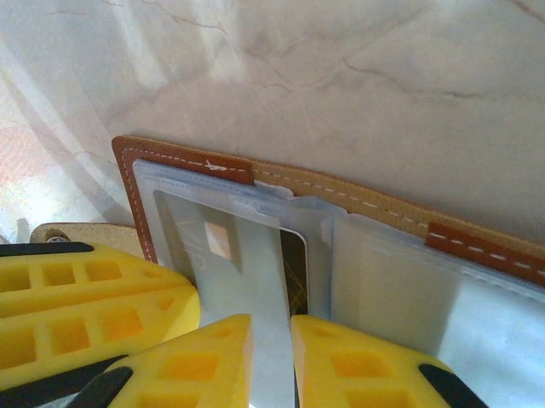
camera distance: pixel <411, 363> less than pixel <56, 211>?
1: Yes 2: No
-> 1: Yes
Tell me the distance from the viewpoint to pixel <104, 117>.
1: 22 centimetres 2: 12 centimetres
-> 2: 12 centimetres
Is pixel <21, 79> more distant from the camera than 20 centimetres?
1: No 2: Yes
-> 1: No
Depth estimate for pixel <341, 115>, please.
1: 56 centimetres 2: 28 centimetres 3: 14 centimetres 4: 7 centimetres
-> 4: 7 centimetres
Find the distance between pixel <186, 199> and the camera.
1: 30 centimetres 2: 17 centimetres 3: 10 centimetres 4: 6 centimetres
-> 3: 10 centimetres
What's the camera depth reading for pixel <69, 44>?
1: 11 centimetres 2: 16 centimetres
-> 1: 11 centimetres
